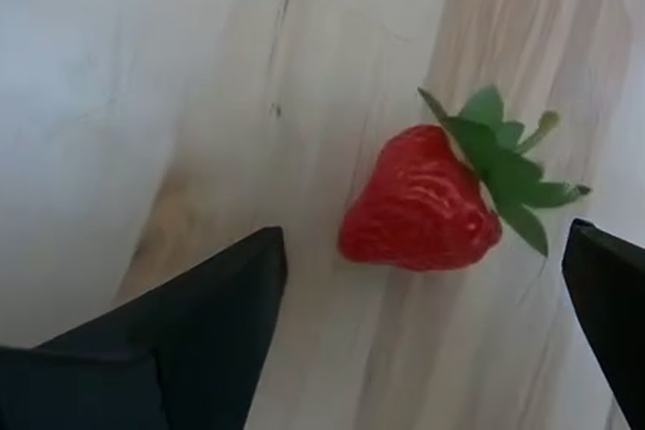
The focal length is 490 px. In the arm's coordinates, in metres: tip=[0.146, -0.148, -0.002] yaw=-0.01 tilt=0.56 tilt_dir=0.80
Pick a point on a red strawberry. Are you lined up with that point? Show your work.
Red strawberry: pixel (422, 201)
Going straight down, the gripper lands at: (413, 245)
Gap right in the image ≈ 0.001 m
Gap up in the image ≈ 0.010 m
Image right, in the arm's axes = (cos(yaw), sin(yaw)) = (cos(-0.01), sin(-0.01)) = (1.000, -0.010)
Image up, in the arm's axes = (-sin(yaw), cos(yaw)) = (0.010, 1.000)
Move = gap right · image right + gap up · image up = 0.001 · (1.000, -0.010) + 0.010 · (0.010, 1.000) = (0.001, 0.010) m
Target = tip + move = (0.146, -0.148) + (0.001, 0.010) = (0.147, -0.138) m
Distance to move = √(0.001² + 0.010²) = 0.010 m
Lined up (within 0.02 m)? 0.010 < 0.02, so yes
